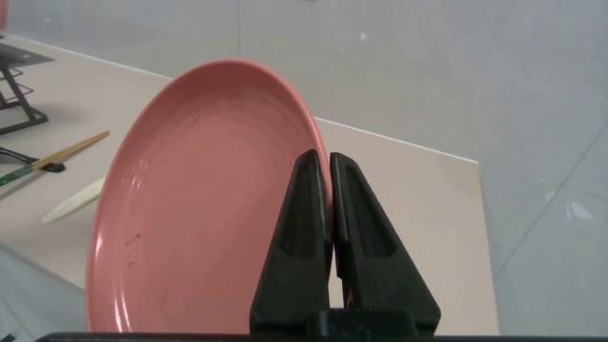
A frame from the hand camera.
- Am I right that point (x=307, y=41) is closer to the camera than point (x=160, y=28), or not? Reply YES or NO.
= YES
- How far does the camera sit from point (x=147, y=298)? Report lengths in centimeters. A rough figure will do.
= 18
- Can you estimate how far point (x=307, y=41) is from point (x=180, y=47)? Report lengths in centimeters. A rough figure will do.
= 39
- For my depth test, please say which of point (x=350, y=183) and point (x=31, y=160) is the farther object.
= point (x=31, y=160)
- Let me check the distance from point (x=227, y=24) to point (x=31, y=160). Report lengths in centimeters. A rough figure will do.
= 51
